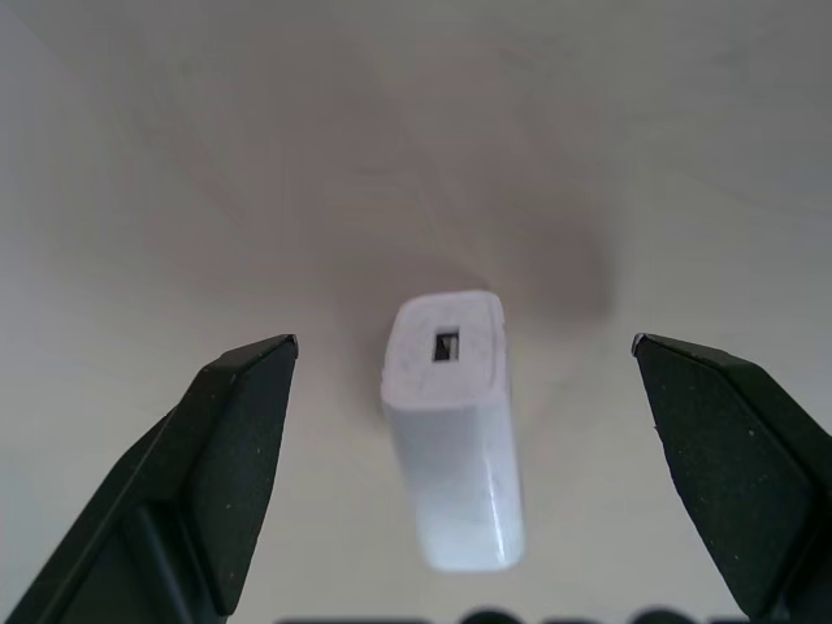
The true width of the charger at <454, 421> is 2.3 centimetres.
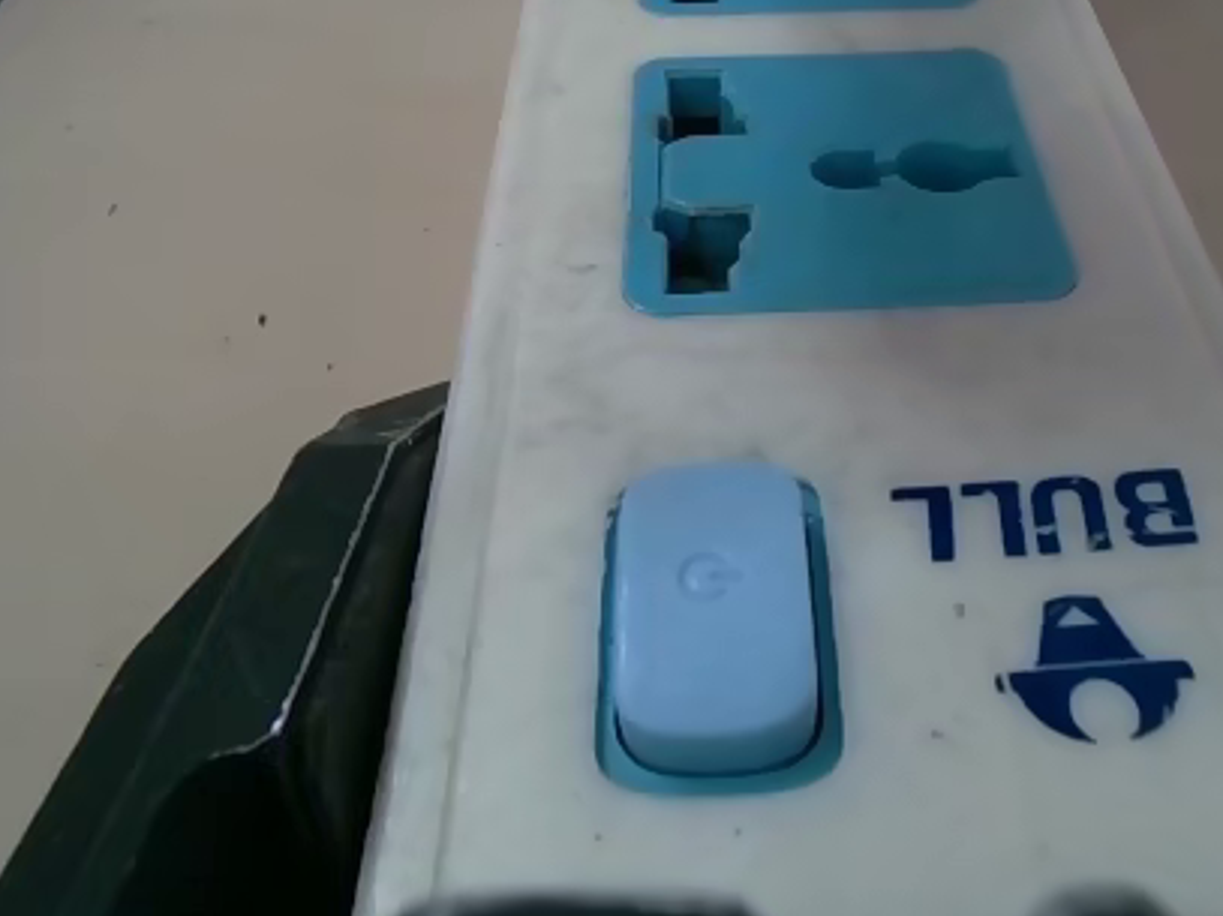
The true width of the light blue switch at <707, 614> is 1.1 centimetres.
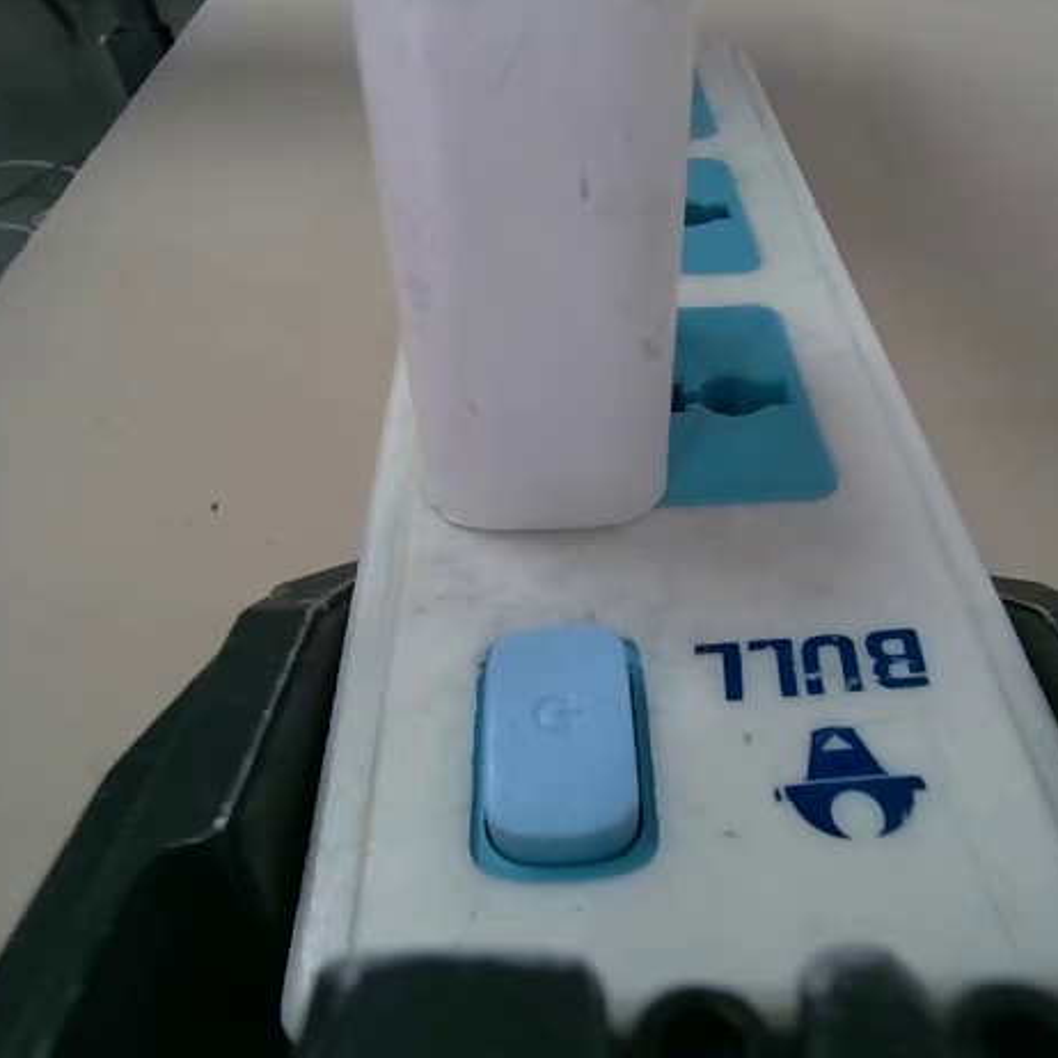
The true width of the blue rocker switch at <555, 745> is 1.1 centimetres.
